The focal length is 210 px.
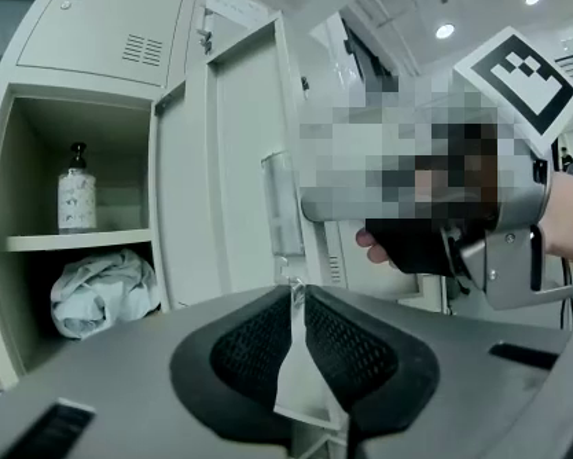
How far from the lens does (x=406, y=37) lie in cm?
344.1

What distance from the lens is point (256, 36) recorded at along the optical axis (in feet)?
0.55

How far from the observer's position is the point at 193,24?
29.6 cm

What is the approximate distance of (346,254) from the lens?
0.46m

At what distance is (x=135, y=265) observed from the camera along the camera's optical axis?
393 mm

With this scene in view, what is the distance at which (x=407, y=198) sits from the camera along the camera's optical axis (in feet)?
0.34

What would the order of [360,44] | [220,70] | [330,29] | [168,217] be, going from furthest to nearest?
1. [360,44]
2. [330,29]
3. [168,217]
4. [220,70]

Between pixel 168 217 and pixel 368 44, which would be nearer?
pixel 168 217

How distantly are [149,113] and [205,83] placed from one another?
6.88 inches

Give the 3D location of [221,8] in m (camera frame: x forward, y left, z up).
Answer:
(0.337, 0.180, 0.543)

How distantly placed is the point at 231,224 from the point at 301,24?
1.93m

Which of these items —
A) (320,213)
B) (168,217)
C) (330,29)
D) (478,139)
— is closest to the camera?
(478,139)

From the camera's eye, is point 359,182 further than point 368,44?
No

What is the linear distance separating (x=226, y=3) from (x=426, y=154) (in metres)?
0.64

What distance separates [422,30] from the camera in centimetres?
315.4

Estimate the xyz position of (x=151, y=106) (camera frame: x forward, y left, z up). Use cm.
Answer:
(27.4, 22.8, 19.1)

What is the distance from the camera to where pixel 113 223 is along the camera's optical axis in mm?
512

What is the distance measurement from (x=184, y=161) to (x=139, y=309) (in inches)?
12.30

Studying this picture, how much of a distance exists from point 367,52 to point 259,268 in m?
5.79

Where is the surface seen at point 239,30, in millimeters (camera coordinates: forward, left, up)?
(377, 131, 494)

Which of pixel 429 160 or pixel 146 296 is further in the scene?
pixel 146 296

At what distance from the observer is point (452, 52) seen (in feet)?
12.29

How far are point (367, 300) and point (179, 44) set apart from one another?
1.640 ft
